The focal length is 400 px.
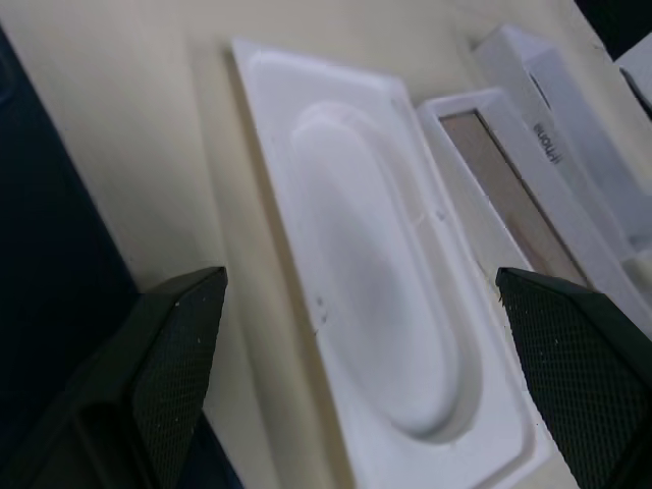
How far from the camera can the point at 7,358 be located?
0.078 m

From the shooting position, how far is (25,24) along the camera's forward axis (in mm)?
109

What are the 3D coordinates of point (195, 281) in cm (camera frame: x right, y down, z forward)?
(-2.8, 0.7, 8.4)

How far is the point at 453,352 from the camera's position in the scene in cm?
15.1

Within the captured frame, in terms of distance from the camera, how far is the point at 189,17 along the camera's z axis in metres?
0.144

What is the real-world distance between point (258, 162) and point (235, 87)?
31mm

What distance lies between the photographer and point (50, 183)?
0.096 m

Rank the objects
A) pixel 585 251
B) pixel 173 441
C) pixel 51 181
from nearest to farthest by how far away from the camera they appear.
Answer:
pixel 173 441
pixel 51 181
pixel 585 251

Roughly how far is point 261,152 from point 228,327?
0.203 ft

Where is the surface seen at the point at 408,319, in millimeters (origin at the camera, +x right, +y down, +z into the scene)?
(29, 26, 147)

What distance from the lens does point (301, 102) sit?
158 mm

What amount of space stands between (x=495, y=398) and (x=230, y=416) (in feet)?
0.339

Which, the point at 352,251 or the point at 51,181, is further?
the point at 352,251

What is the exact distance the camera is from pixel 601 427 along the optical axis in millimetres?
65

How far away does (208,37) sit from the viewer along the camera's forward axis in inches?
5.69

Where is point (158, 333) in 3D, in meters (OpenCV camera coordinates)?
(-0.027, 0.014, 0.064)

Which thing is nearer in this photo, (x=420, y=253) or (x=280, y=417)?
(x=280, y=417)

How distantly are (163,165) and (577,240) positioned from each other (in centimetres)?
23.8

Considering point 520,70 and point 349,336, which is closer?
point 349,336

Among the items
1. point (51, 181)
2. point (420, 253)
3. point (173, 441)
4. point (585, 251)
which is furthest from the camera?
point (585, 251)

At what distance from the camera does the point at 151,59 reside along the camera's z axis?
0.129m

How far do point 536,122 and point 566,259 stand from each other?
9.7 cm
